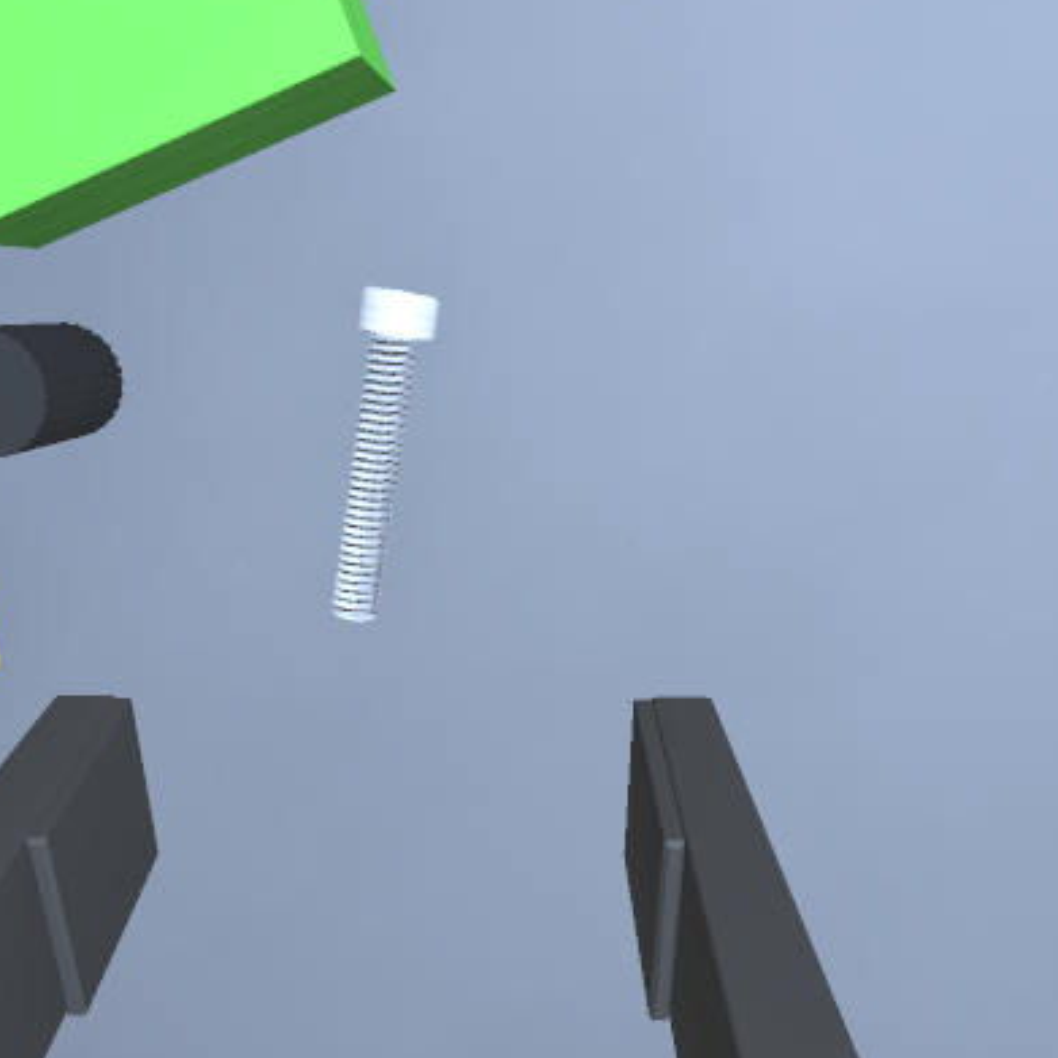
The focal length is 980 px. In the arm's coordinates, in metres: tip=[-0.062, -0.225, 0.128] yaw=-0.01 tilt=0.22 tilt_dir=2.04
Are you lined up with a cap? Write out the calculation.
Cap: pixel (20, 385)
Where the gripper would land: (517, 494)
Gap right in the image ≈ -0.089 m
Gap up in the image ≈ 0.025 m
Image right, in the arm's axes = (cos(yaw), sin(yaw)) = (cos(-0.01), sin(-0.01)) = (1.000, -0.010)
Image up, in the arm's axes = (-sin(yaw), cos(yaw)) = (0.010, 1.000)
Move = gap right × image right + gap up × image up = -0.089 × (1.000, -0.010) + 0.025 × (0.010, 1.000) = (-0.089, 0.026) m
New position = tip + move = (-0.062, -0.225) + (-0.089, 0.026) = (-0.151, -0.199) m
Distance to move = √((-0.089)² + 0.026²) = 0.093 m
Lined up (within 0.02 m)? 0.093 ≥ 0.02, so no
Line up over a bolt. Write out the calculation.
Bolt: pixel (377, 442)
Where the gripper would land: (517, 494)
Gap right in the image ≈ -0.027 m
Gap up in the image ≈ 0.013 m
Image right, in the arm's axes = (cos(yaw), sin(yaw)) = (cos(-0.01), sin(-0.01)) = (1.000, -0.010)
Image up, in the arm's axes = (-sin(yaw), cos(yaw)) = (0.010, 1.000)
Move = gap right × image right + gap up × image up = -0.027 × (1.000, -0.010) + 0.013 × (0.010, 1.000) = (-0.027, 0.013) m
New position = tip + move = (-0.062, -0.225) + (-0.027, 0.013) = (-0.089, -0.212) m
Distance to move = √((-0.027)² + 0.013²) = 0.030 m
Lined up already (within 0.02 m)? 0.030 ≥ 0.02, so no
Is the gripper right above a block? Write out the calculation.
Block: pixel (104, 31)
Where the gripper would land: (517, 494)
Gap right in the image ≈ -0.068 m
Gap up in the image ≈ 0.084 m
Image right, in the arm's axes = (cos(yaw), sin(yaw)) = (cos(-0.01), sin(-0.01)) = (1.000, -0.010)
Image up, in the arm's axes = (-sin(yaw), cos(yaw)) = (0.010, 1.000)
Move = gap right × image right + gap up × image up = -0.068 × (1.000, -0.010) + 0.084 × (0.010, 1.000) = (-0.067, 0.085) m
New position = tip + move = (-0.062, -0.225) + (-0.067, 0.085) = (-0.129, -0.140) m
Distance to move = √((-0.067)² + 0.085²) = 0.108 m
Lined up (within 0.02 m)? 0.108 ≥ 0.02, so no
